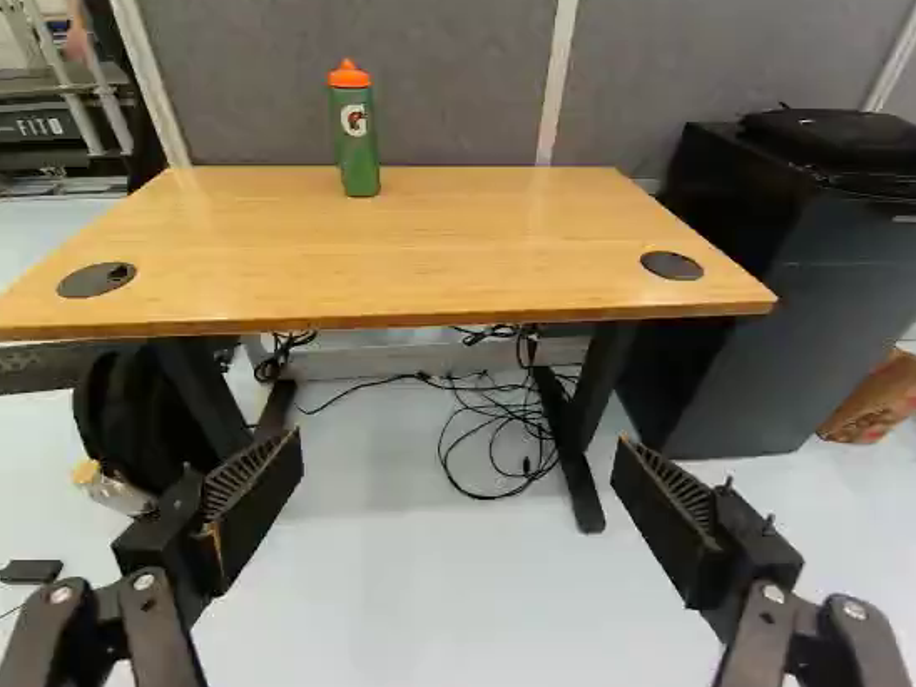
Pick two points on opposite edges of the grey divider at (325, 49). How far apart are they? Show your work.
Physical size ~ 80.1 cm
Edges: (154, 49), (549, 49)
Apparent size = 549 - 154 = 395 px
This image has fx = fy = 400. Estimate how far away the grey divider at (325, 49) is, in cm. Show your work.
Depth = focal length * physical size / apparent size = 400 * 80.1 / 395 = 81.1 cm
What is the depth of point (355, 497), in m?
1.016
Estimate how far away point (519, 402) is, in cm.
126.8
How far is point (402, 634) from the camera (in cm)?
79.1
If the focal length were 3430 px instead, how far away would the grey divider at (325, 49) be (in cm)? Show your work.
Depth = focal length * physical size / apparent size = 3430 * 80.1 / 395 = 695.6 cm
